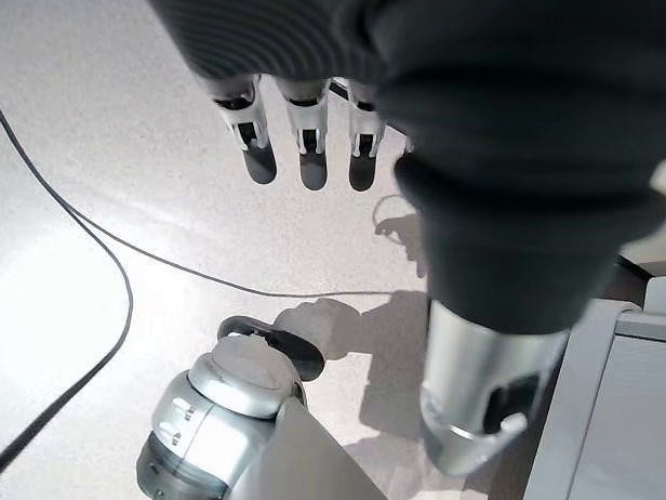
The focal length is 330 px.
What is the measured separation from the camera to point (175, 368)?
19.91 inches

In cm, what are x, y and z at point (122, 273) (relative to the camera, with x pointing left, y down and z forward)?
(32.7, 3.7, 51.3)

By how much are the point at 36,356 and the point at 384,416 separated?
0.55 metres

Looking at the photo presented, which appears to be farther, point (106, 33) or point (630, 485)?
point (106, 33)

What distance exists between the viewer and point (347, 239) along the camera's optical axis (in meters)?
0.60

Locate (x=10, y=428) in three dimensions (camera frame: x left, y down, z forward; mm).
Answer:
(454, 250, 444)

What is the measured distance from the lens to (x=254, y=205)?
561 mm

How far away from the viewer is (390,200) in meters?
0.63

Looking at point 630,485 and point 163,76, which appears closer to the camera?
point 630,485

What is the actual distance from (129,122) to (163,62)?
0.373 feet

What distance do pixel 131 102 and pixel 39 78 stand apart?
0.13 meters

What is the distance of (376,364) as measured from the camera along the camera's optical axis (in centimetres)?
58.6

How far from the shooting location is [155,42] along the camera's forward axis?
1.832 ft

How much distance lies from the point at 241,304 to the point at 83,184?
0.30 meters

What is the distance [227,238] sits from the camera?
1.791ft

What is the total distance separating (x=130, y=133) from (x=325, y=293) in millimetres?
405

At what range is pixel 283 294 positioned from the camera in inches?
22.06

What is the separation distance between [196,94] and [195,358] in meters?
0.43

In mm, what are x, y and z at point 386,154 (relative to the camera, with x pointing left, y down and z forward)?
(-99, -178, 630)

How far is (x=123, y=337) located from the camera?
0.50m
